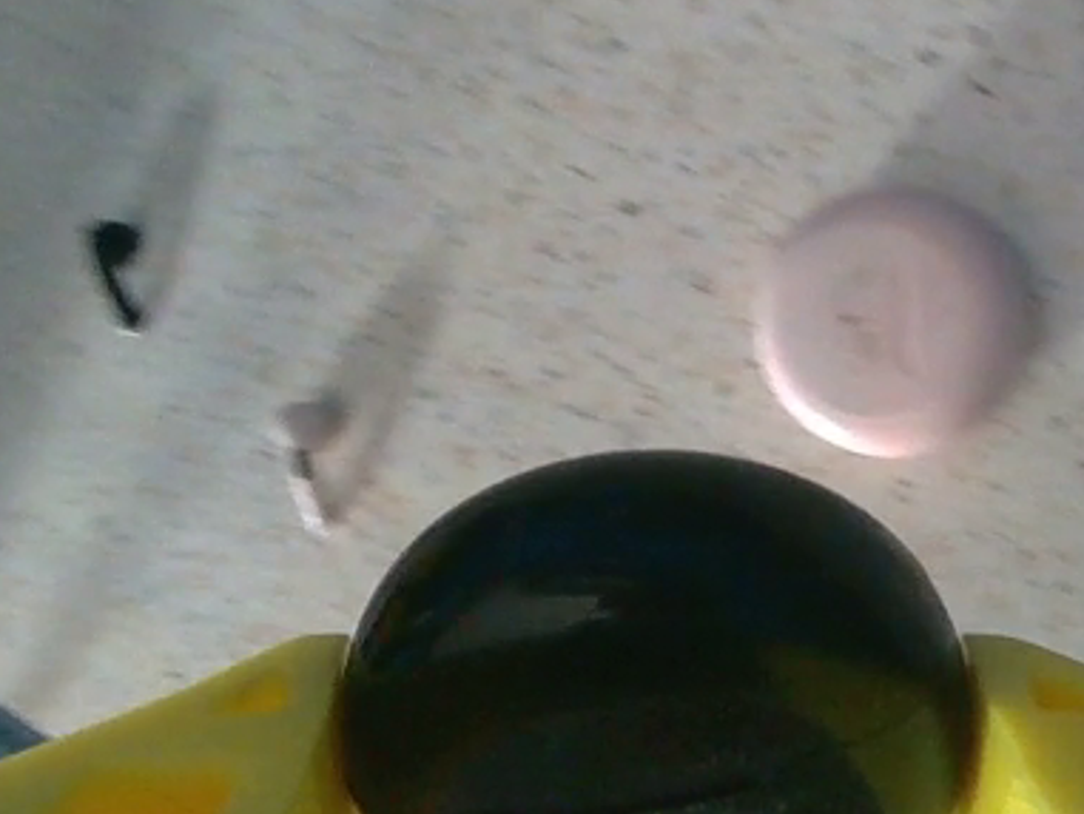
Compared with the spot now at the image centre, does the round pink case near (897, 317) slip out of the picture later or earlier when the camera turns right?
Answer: later
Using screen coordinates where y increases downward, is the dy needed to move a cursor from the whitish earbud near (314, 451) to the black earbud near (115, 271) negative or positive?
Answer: negative
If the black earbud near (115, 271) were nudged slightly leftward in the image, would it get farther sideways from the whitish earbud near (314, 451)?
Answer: yes
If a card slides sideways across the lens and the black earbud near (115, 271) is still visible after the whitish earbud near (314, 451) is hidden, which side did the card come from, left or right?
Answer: right
